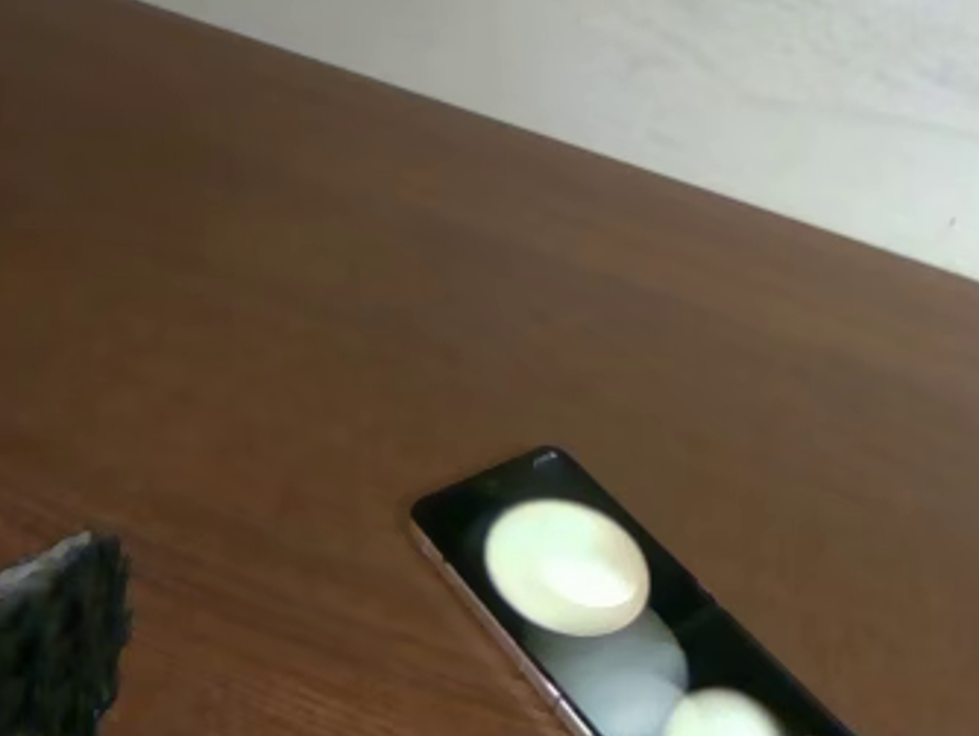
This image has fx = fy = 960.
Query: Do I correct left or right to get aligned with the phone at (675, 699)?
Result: I'd say right.
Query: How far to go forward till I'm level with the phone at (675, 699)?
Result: 12.7 centimetres.
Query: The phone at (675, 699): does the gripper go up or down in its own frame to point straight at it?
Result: The gripper should go down.
